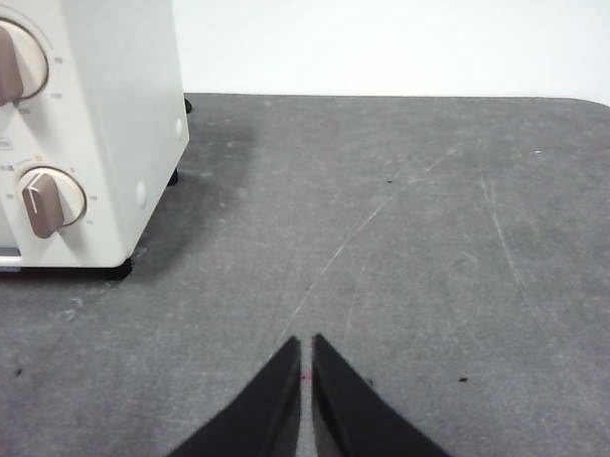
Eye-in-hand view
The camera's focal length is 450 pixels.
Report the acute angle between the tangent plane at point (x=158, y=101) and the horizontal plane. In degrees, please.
Approximately 89 degrees.
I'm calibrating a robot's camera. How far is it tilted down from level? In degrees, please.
Approximately 33 degrees.
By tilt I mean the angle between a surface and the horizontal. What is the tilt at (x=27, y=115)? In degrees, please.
Approximately 89 degrees.
